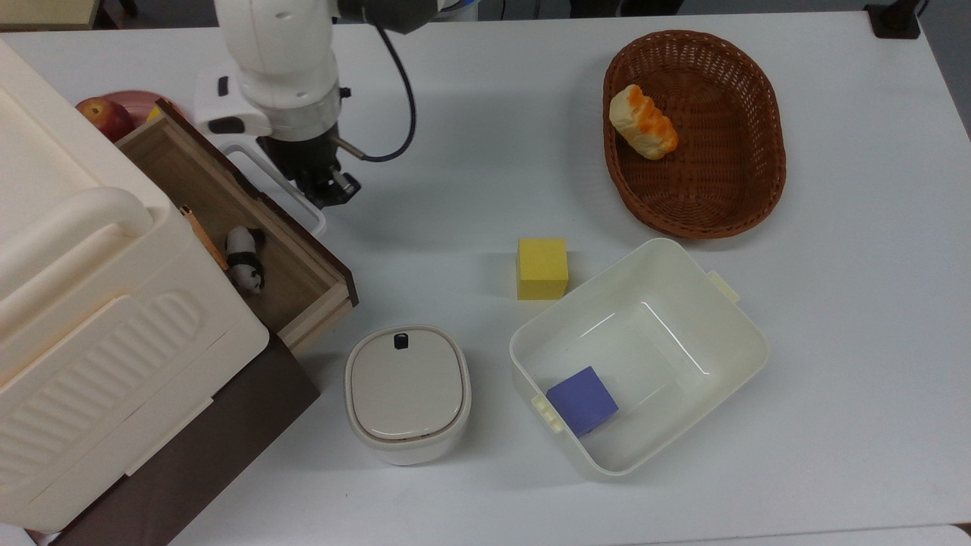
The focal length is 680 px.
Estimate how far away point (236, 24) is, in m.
0.498
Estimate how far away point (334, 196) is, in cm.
72.3
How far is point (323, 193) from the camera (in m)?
0.751
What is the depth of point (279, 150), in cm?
65.0
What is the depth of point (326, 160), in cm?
67.9
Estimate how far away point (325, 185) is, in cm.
75.7
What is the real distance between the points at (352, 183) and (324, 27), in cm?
21.2
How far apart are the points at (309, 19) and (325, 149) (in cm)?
17.1
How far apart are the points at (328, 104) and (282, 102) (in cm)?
4.5
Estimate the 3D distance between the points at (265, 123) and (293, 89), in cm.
5.1
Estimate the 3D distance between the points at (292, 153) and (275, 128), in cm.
4.7
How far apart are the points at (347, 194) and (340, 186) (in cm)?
1.1
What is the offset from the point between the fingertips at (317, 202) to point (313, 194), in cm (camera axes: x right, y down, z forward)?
0.8, -0.4, -5.0
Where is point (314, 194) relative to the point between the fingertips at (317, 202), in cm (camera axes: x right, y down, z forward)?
0.9, -0.4, -5.0
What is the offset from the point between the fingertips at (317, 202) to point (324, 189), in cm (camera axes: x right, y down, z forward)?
2.1, -0.9, -5.3
